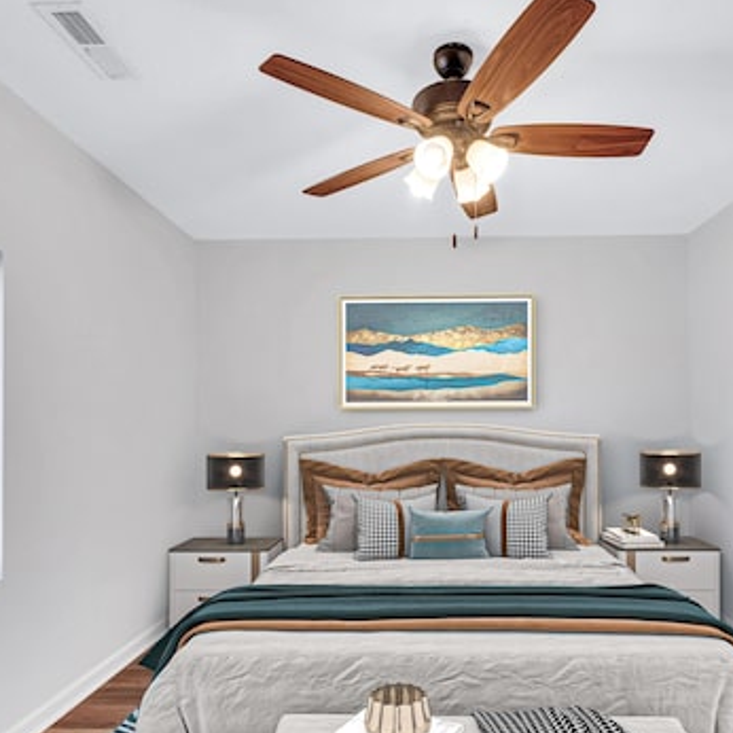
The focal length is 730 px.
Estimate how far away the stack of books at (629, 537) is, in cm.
431.6
